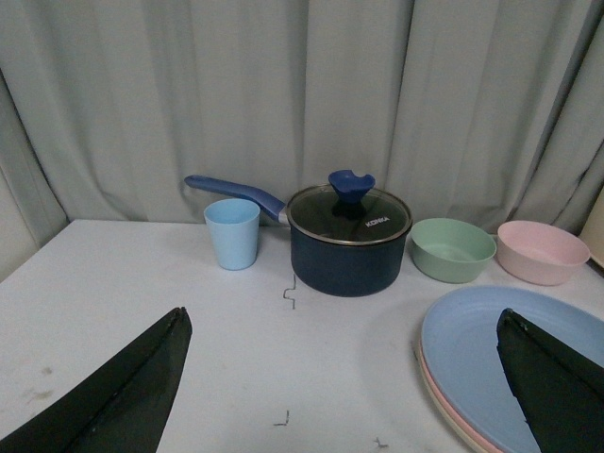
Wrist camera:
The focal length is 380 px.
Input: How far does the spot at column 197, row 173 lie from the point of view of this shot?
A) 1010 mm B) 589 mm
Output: B
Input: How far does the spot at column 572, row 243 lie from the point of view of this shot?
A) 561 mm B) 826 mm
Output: A
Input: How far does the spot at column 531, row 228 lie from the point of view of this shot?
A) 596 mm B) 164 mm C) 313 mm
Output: A
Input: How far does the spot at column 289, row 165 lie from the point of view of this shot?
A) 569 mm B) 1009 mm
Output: A
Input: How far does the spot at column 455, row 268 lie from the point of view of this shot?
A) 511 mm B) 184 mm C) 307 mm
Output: A
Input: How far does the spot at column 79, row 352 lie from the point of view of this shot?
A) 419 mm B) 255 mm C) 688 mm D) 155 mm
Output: A
